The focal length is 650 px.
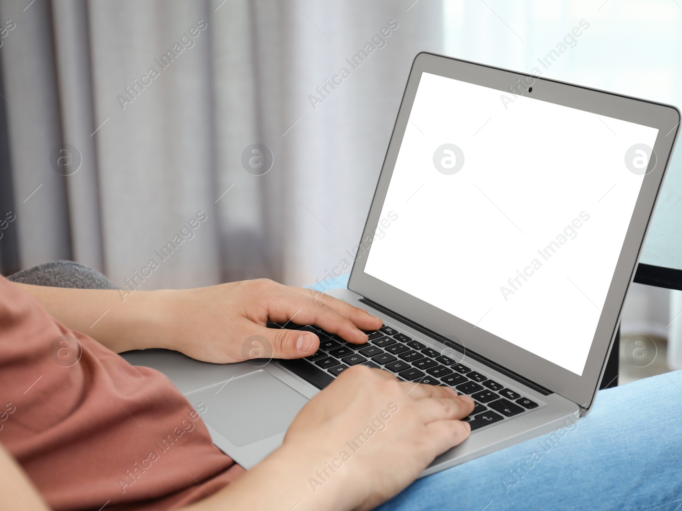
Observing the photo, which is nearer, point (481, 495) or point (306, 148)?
point (481, 495)

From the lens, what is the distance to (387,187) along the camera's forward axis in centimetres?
77

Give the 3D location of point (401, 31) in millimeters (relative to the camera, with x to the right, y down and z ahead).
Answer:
(164, -610, 1752)

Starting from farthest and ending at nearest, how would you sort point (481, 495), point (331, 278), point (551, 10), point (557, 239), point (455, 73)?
point (551, 10), point (331, 278), point (455, 73), point (557, 239), point (481, 495)

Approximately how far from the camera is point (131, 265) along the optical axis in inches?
80.2

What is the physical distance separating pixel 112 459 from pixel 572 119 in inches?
18.6

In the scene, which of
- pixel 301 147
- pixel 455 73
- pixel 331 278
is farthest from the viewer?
pixel 301 147

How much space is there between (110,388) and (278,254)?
5.14ft

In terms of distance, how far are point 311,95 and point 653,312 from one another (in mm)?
1136

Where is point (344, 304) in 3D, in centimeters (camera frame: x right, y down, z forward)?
(0, 5, 71)

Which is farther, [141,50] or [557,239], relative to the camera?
[141,50]

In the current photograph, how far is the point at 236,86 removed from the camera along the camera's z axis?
1.91m

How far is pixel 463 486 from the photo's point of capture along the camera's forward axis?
46 centimetres

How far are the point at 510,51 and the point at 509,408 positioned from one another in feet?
4.39

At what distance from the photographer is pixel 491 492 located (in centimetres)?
46

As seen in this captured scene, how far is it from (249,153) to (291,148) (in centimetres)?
14

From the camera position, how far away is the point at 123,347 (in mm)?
694

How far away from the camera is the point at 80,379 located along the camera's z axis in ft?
1.47

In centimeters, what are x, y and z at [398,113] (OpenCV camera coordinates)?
(7, -17, 77)

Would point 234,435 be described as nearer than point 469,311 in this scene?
Yes

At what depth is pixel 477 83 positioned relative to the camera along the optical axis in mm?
678

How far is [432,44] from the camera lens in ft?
5.72

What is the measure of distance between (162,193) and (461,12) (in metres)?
1.01
